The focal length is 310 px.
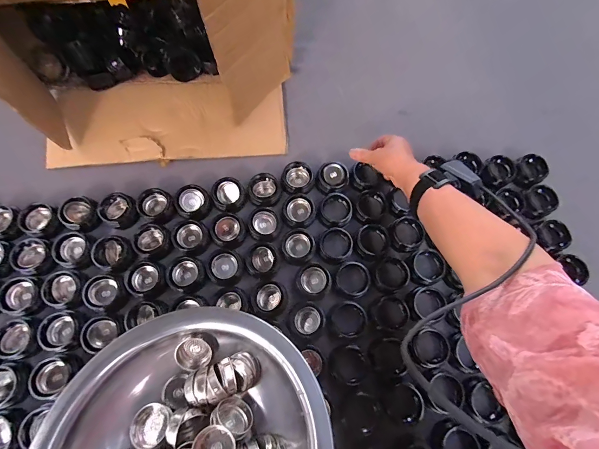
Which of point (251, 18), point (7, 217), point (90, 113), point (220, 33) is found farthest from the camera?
point (90, 113)

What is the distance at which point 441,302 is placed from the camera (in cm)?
56.0

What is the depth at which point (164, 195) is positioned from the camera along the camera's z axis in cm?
60.7

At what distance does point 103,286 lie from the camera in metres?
0.561

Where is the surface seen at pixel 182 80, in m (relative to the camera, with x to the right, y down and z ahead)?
(-0.262, -0.321, 0.694)

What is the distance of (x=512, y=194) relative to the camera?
2.083 ft

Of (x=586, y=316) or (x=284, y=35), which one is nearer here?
(x=586, y=316)

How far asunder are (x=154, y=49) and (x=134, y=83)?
0.086 m

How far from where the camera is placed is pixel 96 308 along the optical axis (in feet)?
1.772

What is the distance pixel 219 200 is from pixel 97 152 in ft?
0.906

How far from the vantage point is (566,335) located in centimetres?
22.9

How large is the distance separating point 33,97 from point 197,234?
400 millimetres

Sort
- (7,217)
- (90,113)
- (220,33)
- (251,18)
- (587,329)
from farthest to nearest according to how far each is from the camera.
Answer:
(90,113) > (7,217) > (251,18) > (220,33) > (587,329)

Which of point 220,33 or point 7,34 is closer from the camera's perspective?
point 220,33

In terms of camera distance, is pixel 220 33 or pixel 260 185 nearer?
pixel 220 33

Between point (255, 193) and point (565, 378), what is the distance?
20.64 inches

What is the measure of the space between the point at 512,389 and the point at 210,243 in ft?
1.644

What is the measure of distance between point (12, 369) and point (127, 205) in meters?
0.319

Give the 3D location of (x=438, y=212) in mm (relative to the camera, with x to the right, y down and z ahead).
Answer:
(187, -16, 416)

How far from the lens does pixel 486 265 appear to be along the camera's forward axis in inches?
13.38

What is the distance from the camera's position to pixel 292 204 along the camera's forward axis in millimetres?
607

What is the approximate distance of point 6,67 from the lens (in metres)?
0.531

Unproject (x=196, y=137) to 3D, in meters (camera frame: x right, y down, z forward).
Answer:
(-0.216, -0.182, 0.649)
